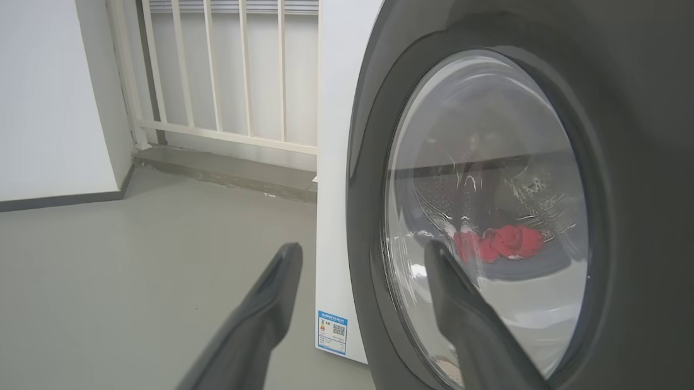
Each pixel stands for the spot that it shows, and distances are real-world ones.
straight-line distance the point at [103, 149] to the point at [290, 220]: 3.0 feet
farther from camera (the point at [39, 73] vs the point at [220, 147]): the point at [220, 147]
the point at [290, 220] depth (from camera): 4.4 feet
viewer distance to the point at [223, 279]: 3.1 feet
